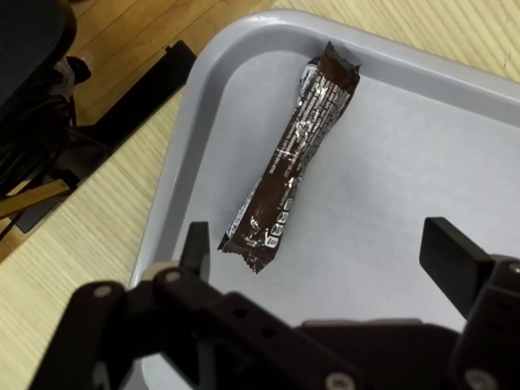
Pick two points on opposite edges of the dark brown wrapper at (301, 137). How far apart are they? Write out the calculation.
True size ≈ 13.0 cm
Endpoints: (243, 257), (340, 57)
Apparent size = sqrt((340 - 243)^2 + (257 - 57)^2) = 222 px
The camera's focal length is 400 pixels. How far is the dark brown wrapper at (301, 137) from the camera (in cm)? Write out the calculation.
Depth = focal length * true size / apparent size = 400 * 13.0 / 222 = 23.4 cm
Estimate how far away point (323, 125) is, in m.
0.22
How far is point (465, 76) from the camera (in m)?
0.22
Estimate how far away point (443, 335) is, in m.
0.09
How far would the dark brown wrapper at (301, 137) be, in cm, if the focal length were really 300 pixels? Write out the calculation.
Depth = focal length * true size / apparent size = 300 * 13.0 / 222 = 17.6 cm
